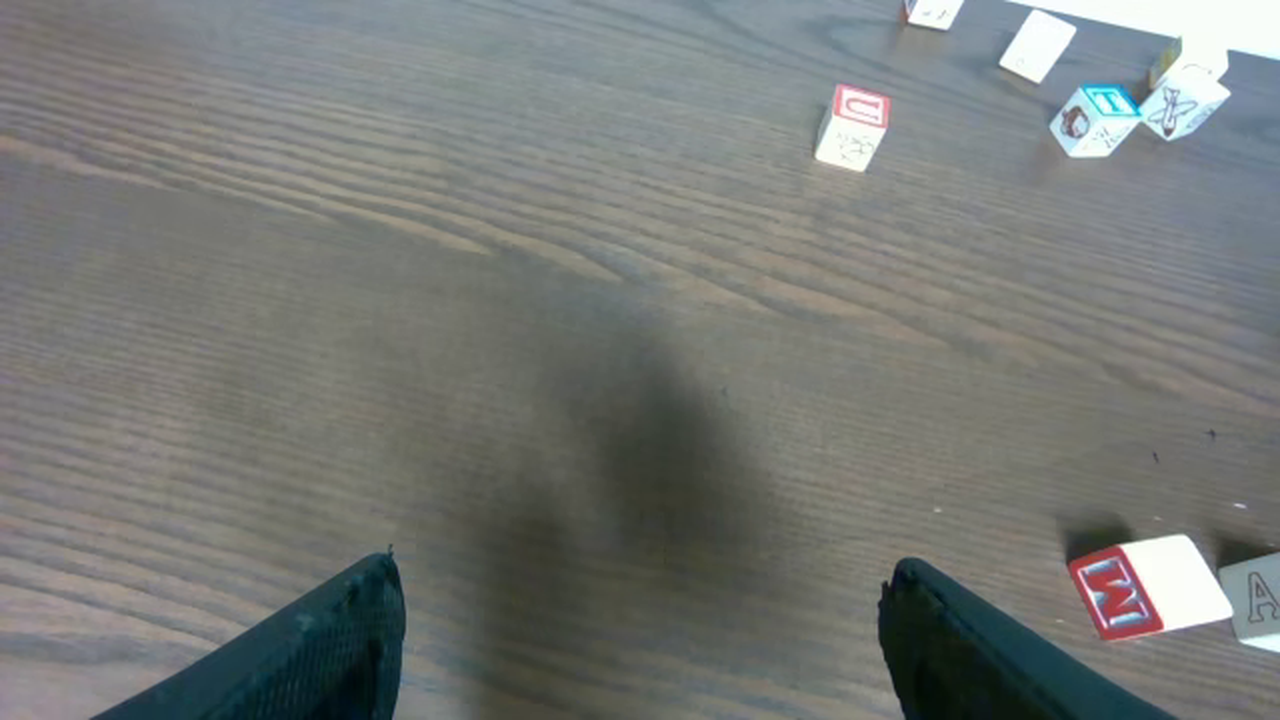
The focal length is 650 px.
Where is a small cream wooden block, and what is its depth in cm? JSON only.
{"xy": [855, 123], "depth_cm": 34.5}
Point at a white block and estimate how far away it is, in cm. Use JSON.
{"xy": [1145, 581], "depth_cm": 22.7}
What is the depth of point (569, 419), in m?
0.264
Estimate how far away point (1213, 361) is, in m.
0.327
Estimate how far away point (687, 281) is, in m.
0.309
